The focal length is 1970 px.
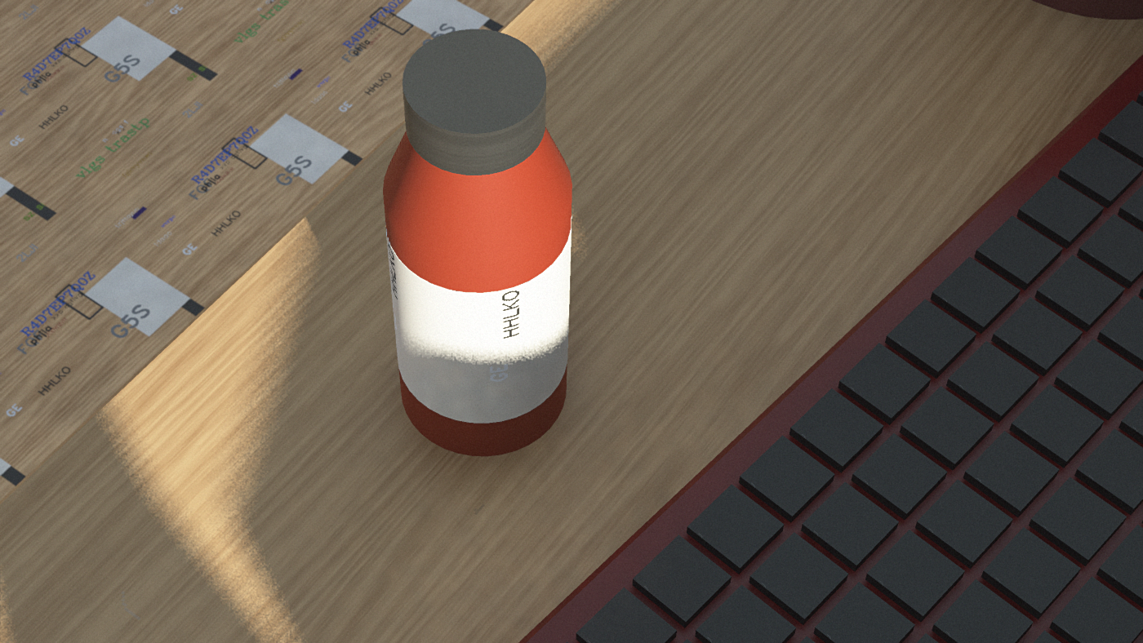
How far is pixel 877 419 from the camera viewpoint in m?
0.479

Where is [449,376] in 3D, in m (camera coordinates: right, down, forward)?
(-0.029, 0.013, 0.462)

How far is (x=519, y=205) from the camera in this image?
0.420 metres

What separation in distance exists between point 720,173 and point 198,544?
0.581 ft

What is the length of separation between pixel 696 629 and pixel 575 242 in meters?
0.127

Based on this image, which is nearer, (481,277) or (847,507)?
(481,277)

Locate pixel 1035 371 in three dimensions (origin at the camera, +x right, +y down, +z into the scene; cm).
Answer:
(11.5, 1.2, 48.9)

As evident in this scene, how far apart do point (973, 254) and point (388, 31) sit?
1.201 m

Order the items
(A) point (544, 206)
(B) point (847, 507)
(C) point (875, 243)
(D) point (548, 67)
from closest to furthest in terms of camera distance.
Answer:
(A) point (544, 206), (B) point (847, 507), (C) point (875, 243), (D) point (548, 67)

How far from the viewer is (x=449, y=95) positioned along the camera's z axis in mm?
407

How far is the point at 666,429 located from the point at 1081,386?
102 mm

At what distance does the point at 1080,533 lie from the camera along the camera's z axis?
0.458 meters

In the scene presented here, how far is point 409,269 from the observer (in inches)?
17.22

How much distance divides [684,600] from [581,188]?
0.458ft

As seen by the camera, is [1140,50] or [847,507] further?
[1140,50]

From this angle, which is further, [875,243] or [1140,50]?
[1140,50]

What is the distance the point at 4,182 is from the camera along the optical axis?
1554mm

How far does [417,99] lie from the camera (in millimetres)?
406

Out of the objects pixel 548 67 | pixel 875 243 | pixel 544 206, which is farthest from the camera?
pixel 548 67

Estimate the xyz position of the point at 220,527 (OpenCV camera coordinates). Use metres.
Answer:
(-0.084, 0.050, 0.474)

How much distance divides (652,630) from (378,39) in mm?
1266

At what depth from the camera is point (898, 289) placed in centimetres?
50.4

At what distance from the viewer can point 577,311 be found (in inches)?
20.27
